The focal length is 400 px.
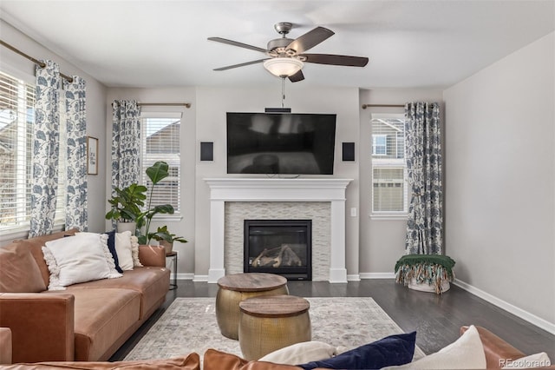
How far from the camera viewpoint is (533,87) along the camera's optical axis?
4.04 metres

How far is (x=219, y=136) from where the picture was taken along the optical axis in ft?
19.0

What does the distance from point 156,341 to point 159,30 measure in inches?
109

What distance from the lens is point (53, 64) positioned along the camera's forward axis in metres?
4.10

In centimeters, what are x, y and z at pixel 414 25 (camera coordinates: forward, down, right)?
(359, -142, 122)

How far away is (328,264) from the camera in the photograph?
577 centimetres

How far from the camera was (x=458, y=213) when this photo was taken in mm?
5547

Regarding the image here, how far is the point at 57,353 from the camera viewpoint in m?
2.34

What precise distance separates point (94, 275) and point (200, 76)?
9.41ft

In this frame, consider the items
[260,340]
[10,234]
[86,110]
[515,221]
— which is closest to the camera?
[260,340]

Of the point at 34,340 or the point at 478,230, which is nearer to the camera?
the point at 34,340

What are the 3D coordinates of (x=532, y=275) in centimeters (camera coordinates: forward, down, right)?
(403, 91, 256)

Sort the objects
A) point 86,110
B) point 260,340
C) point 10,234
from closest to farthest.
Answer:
point 260,340
point 10,234
point 86,110

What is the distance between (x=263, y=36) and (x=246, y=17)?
1.46 ft

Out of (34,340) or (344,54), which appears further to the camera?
(344,54)

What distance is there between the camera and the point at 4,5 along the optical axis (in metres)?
3.23

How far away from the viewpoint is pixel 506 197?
14.5 ft

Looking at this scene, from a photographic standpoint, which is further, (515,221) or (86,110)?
(86,110)

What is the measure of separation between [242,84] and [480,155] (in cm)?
325

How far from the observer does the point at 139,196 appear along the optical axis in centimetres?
505

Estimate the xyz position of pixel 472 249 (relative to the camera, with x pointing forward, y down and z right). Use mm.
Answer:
(5184, 836, 2518)

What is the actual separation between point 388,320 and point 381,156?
9.29ft

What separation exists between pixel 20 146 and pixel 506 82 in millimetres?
5097
